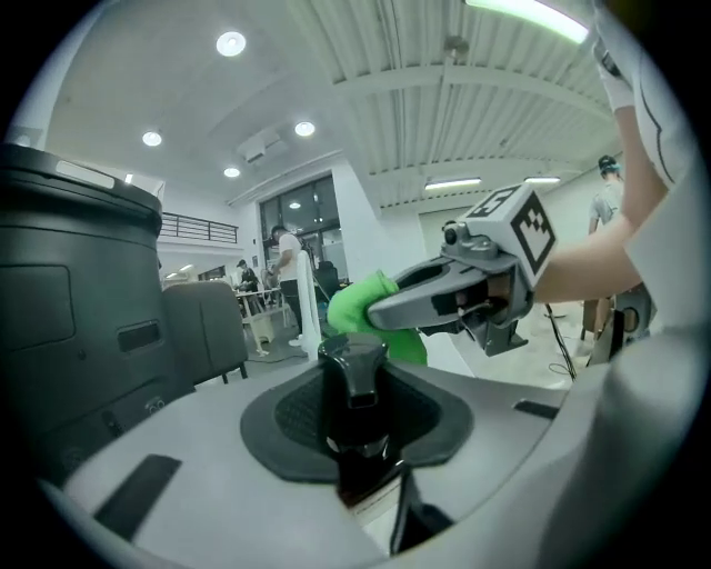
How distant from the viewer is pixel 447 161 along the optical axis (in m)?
2.51

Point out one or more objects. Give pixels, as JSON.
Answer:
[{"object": "black soap dispenser", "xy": [352, 372]}]

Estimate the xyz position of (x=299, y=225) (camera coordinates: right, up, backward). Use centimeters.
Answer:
(-179.8, 178.8, -534.4)

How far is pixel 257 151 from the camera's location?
134.94 inches

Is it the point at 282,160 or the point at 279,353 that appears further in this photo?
the point at 282,160

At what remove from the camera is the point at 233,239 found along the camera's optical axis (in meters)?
5.23

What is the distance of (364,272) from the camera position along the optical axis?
480.5 cm

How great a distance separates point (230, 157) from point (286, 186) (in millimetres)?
1950

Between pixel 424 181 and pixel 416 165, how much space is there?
68.2cm

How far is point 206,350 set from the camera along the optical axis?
20.25 inches

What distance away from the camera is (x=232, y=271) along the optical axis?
5.38 m

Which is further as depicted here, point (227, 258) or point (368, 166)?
point (227, 258)

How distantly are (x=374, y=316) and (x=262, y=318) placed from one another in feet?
7.94

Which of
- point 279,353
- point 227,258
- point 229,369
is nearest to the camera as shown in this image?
point 229,369

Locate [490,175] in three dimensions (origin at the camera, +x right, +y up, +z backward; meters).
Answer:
(3.072, 2.306, -2.743)

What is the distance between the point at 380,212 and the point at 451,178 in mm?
2005

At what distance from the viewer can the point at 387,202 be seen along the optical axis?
4278 millimetres

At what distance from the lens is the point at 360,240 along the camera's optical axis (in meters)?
4.76
